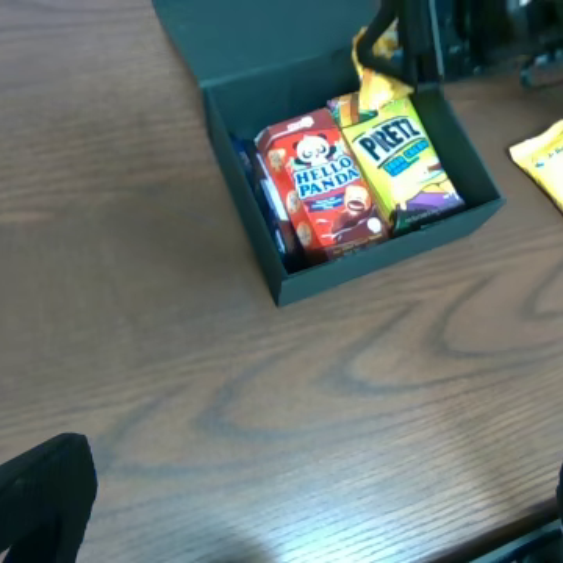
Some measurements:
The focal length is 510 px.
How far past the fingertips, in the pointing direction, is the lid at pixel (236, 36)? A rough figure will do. 17 inches
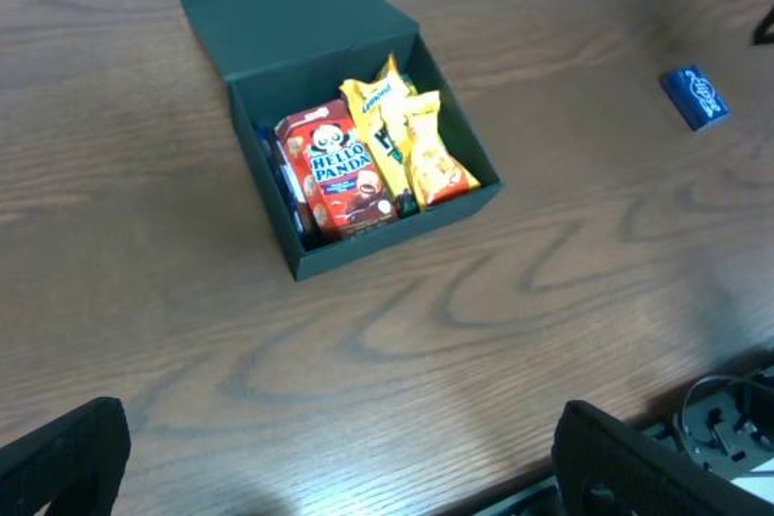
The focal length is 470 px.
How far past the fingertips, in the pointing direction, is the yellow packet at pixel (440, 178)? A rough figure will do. 14 inches
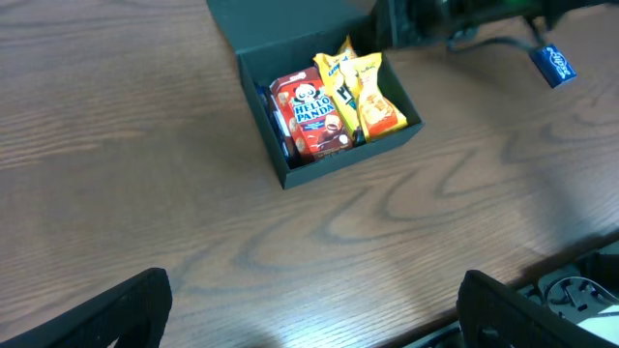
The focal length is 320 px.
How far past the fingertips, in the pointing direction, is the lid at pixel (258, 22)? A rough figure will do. 17 inches
